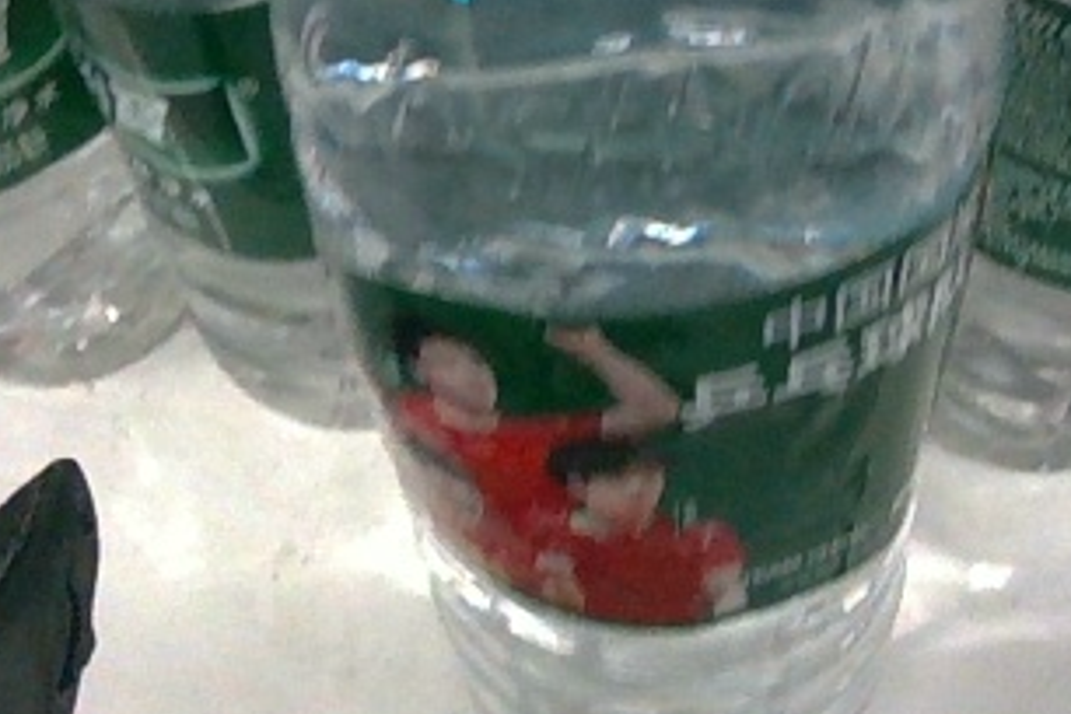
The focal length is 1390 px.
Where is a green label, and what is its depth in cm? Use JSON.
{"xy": [656, 467], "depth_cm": 11.5}
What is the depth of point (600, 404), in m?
0.109
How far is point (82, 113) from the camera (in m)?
0.236
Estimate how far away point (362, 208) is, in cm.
10.7
